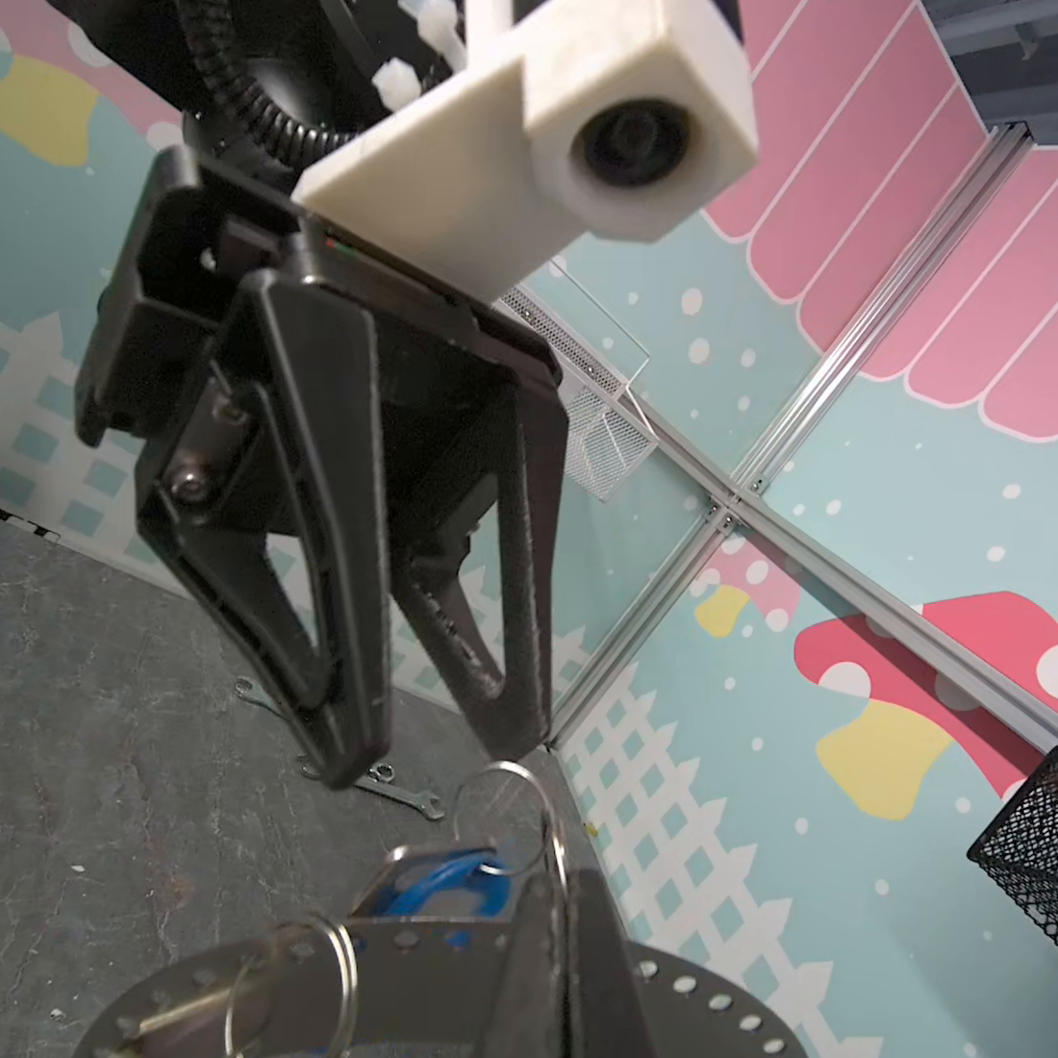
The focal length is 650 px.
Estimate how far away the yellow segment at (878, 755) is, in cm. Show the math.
Actual span ≈ 9.6 cm
Opposite edges: (852, 798), (906, 709)
Span in the image = sqrt((906 - 852)^2 + (798 - 709)^2) = 104 px
Distance = focal length * actual span / span in the image = 650 * 9.6 / 104 = 60.0 cm
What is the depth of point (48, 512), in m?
0.641
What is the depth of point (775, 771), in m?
0.689
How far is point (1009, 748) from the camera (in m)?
0.541
